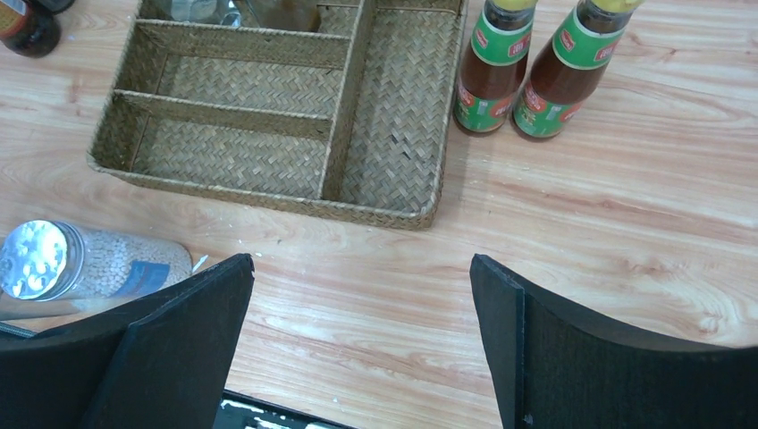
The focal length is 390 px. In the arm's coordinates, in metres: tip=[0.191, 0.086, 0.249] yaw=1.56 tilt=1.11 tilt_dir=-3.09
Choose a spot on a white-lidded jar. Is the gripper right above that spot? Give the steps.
White-lidded jar: at (67, 261)
Going straight down, the gripper lands at: (401, 288)
Offset right in the picture ≈ -0.224 m
Offset up in the picture ≈ 0.013 m
Picture right, in the arm's axes = (cos(yaw), sin(yaw)) = (cos(1.56), sin(1.56)) = (0.011, 1.000)
Picture up, in the arm's axes = (-sin(yaw), cos(yaw)) = (-1.000, 0.011)
Move = offset right × picture right + offset up × picture up = -0.224 × (0.011, 1.000) + 0.013 × (-1.000, 0.011) = (-0.015, -0.224) m
New position = tip + move = (0.191, 0.086) + (-0.015, -0.224) = (0.176, -0.138) m
Distance to move = √((-0.015)² + (-0.224)²) = 0.225 m
Lined up (within 0.02 m)? 0.225 ≥ 0.02, so no
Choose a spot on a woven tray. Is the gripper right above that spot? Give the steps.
Woven tray: at (288, 121)
Going straight down, the gripper lands at: (401, 288)
Offset right in the picture ≈ -0.107 m
Offset up in the picture ≈ 0.161 m
Picture right, in the arm's axes = (cos(yaw), sin(yaw)) = (cos(1.56), sin(1.56)) = (0.011, 1.000)
Picture up, in the arm's axes = (-sin(yaw), cos(yaw)) = (-1.000, 0.011)
Move = offset right × picture right + offset up × picture up = -0.107 × (0.011, 1.000) + 0.161 × (-1.000, 0.011) = (-0.162, -0.105) m
New position = tip + move = (0.191, 0.086) + (-0.162, -0.105) = (0.029, -0.019) m
Distance to move = √((-0.162)² + (-0.105)²) = 0.193 m
Lined up (within 0.02 m)? 0.193 ≥ 0.02, so no
